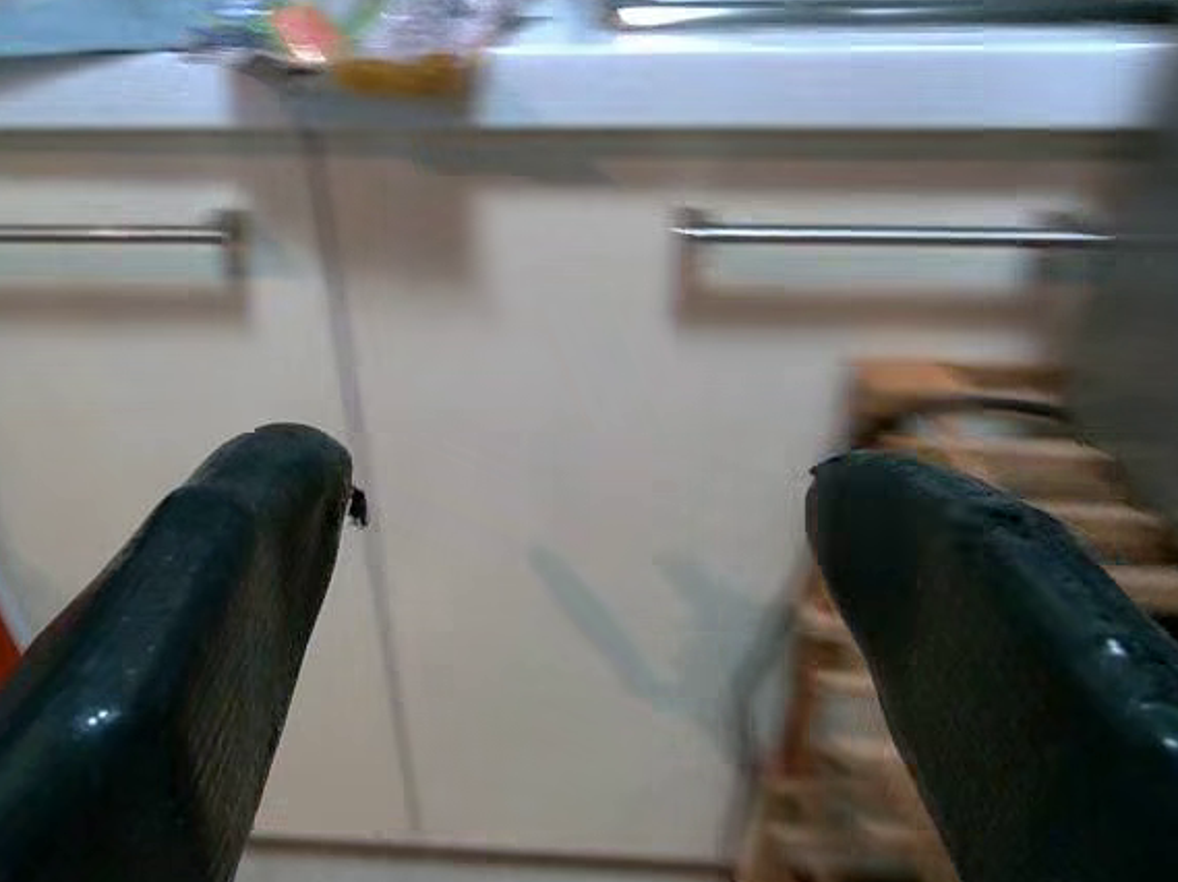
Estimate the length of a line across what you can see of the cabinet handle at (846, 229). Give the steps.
Physical span ≈ 20.6 cm
Edges: (673, 226), (1108, 235)
Span in the image = √((1108 - 673)² + (235 - 226)²) = 435 px
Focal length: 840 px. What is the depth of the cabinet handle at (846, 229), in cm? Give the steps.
Depth = focal length × physical span / span in the image = 840 × 20.6 / 435 = 39.8 cm
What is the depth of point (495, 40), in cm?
41.3
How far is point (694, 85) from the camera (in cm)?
40.0
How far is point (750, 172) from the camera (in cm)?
42.4
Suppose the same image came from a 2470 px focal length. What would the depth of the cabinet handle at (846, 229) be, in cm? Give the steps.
Depth = focal length × physical span / span in the image = 2470 × 20.6 / 435 = 117.0 cm
